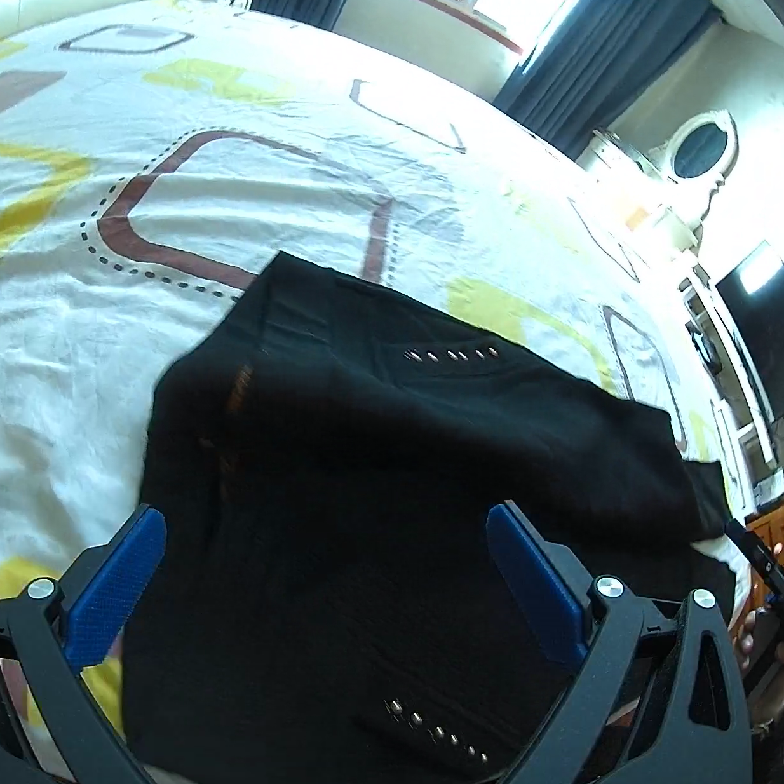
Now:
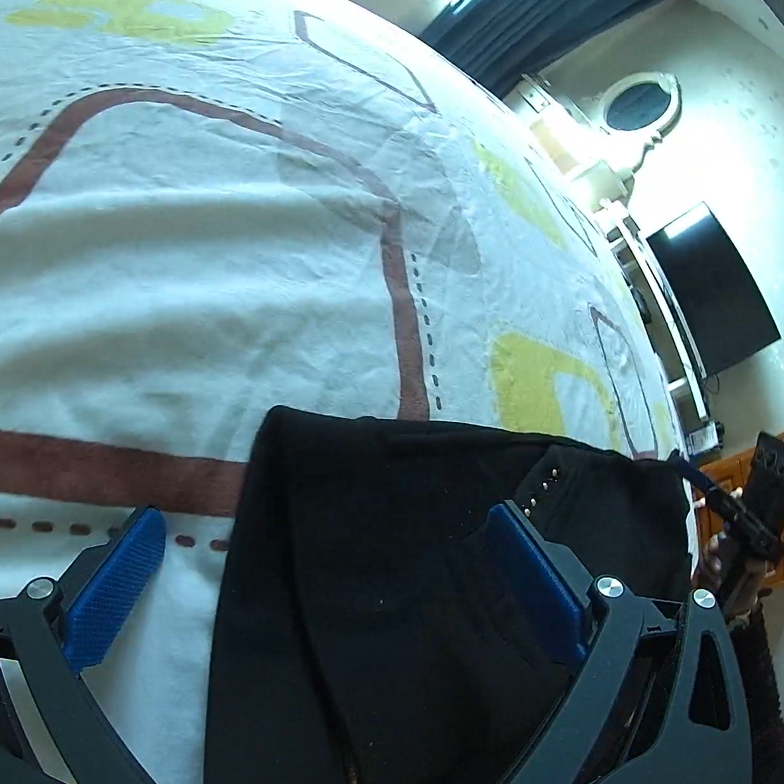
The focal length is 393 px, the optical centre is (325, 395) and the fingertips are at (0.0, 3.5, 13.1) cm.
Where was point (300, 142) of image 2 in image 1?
[330, 163]
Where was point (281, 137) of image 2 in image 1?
[318, 160]
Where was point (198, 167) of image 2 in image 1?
[263, 170]
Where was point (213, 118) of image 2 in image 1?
[276, 148]
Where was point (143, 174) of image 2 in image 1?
[232, 171]
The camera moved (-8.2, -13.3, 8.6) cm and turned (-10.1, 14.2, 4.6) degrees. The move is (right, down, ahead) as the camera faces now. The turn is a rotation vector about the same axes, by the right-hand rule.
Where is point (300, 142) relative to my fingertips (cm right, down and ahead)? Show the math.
Same point in image 1: (330, 163)
Lens distortion: large, but it has little effect on this depth
Without the rotation = (330, 163) rotated by (10.1, -14.2, -4.6) degrees = (199, 51)
Disparity in x = 199 - 300 = -101 px
Pixels from centre = 199 - 325 = -126 px
Depth = (focal length * move right - pixels from centre * move ahead) / disparity = (393 * (-8.2) - (-126) * 8.6) / (-101) = (-3222.6 - (-1083.6)) / (-101) = -2139 / (-101) = 21.2 cm
Right of the camera ≈ -1.6 cm
Down from the camera ≈ -16.1 cm
Offset = (right, down, depth) - fingertips = (-1.6, -16.1, 21.2) - (0.0, 3.5, 13.1) = (-1.6, -19.6, 8.1) cm
Between the fingers? no
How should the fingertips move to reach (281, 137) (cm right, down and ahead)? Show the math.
Same point in image 1: (318, 160)
Lens distortion: large, but it has little effect on this depth
Without the rotation = (318, 160) rotated by (10.1, -14.2, -4.6) degrees = (184, 45)
Disparity in x = 184 - 281 = -97 px
Pixels from centre = 184 - 325 = -141 px
Depth = (focal length * move right - pixels from centre * move ahead) / disparity = (393 * (-8.2) - (-141) * 8.6) / (-97) = (-3222.6 - (-1212.6)) / (-97) = -2010 / (-97) = 20.7 cm
Right of the camera ≈ -2.7 cm
Down from the camera ≈ -16.2 cm
Offset = (right, down, depth) - fingertips = (-2.7, -16.2, 20.7) - (0.0, 3.5, 13.1) = (-2.7, -19.7, 7.6) cm
Between the fingers? no
